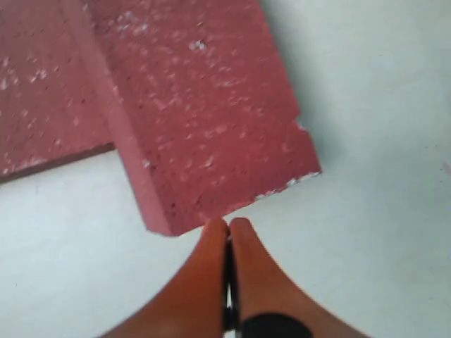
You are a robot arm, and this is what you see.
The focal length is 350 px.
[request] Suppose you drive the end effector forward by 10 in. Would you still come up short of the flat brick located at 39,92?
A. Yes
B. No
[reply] B
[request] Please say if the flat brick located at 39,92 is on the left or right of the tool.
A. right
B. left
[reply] B
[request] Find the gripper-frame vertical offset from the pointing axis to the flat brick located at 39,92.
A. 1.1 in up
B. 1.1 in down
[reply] A
